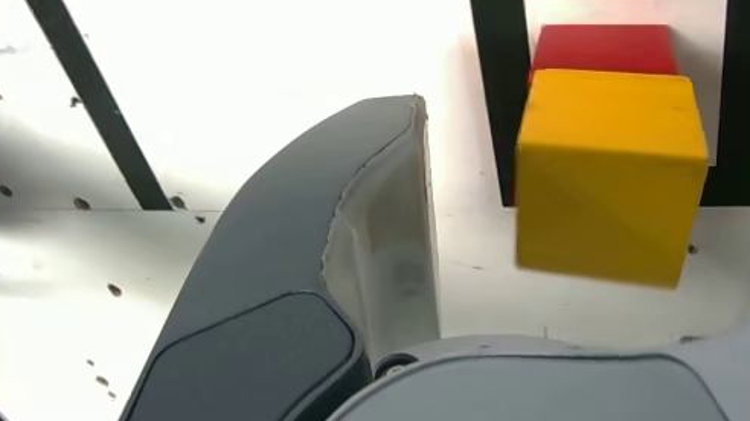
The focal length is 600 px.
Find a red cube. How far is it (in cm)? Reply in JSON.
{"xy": [601, 49], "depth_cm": 18.0}
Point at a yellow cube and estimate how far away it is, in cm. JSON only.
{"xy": [607, 174], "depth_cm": 13.7}
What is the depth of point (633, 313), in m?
0.26
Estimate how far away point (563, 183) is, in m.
0.14
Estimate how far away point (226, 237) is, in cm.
8.6
